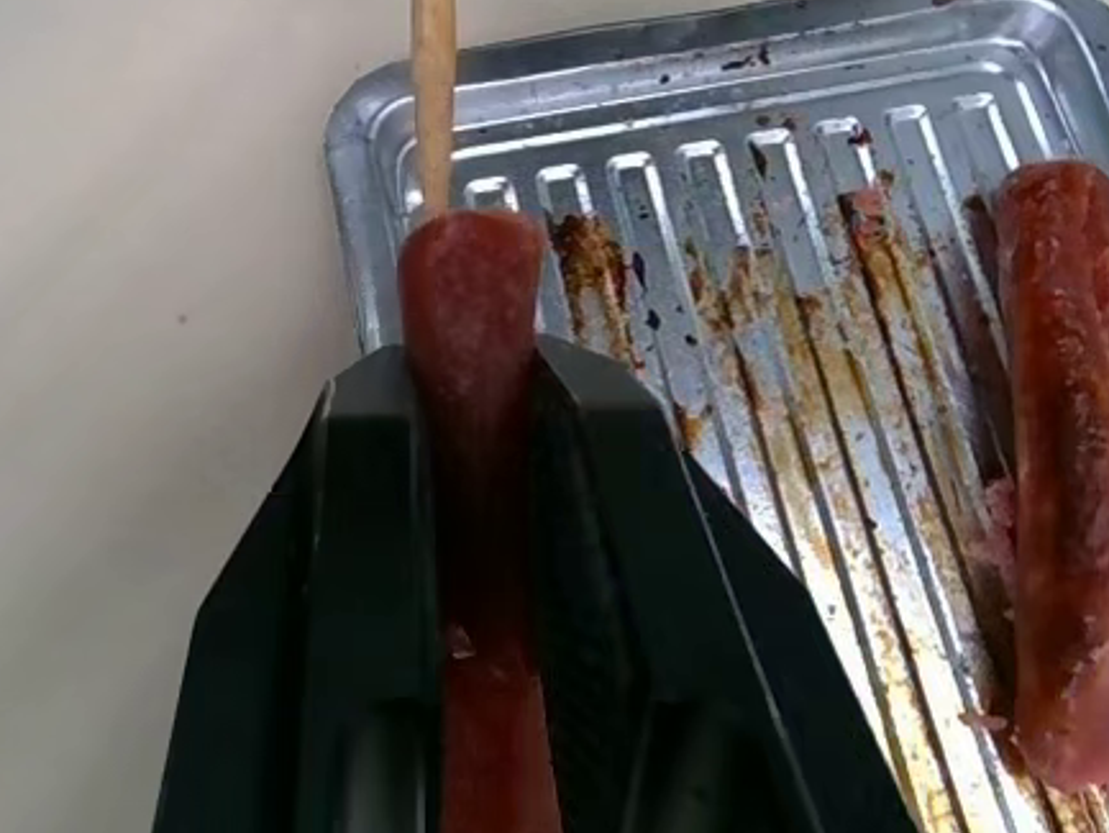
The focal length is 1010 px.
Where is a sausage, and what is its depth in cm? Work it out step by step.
Position in the image: (1092, 626)
Endpoints: (1073, 161), (1096, 784)
Span in pixels = √((1096 - 1073)² + (784 - 161)²) = 623 px
Actual span ≈ 9.5 cm
Depth = focal length × actual span / span in pixels = 1010 × 9.5 / 623 = 15.4 cm
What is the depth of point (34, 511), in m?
0.162
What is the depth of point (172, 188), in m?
0.182
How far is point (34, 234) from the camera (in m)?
0.176
